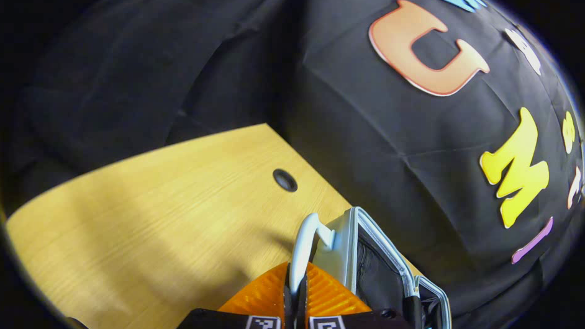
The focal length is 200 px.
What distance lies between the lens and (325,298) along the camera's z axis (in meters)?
0.079

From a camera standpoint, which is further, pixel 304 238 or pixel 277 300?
pixel 304 238

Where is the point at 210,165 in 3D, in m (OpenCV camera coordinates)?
(-0.104, 0.000, 0.236)

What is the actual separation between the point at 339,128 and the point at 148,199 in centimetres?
37.0

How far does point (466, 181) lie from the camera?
336mm

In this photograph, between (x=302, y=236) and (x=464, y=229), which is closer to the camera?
(x=302, y=236)

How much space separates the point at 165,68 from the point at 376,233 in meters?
0.519

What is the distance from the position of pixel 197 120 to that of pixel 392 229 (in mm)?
620

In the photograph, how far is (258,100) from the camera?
0.445 m

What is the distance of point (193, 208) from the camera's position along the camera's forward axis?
0.173m

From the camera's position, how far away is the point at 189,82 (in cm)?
37.3

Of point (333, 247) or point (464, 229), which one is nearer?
point (333, 247)

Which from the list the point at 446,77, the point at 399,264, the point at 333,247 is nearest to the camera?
the point at 333,247

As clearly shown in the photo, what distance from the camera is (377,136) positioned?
1.266ft

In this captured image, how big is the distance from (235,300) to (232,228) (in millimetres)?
117

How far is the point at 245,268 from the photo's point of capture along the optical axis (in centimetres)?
15.9

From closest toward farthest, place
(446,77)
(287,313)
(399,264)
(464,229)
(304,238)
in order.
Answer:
(287,313), (304,238), (399,264), (446,77), (464,229)

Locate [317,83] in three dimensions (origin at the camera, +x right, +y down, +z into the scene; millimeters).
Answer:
(51, -195, 382)

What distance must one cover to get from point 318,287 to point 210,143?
0.250 m

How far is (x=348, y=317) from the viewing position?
5.5cm

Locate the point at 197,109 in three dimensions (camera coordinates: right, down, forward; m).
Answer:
(-0.253, -0.171, 0.469)

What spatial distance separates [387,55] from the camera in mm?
324

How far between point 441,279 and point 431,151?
541 millimetres
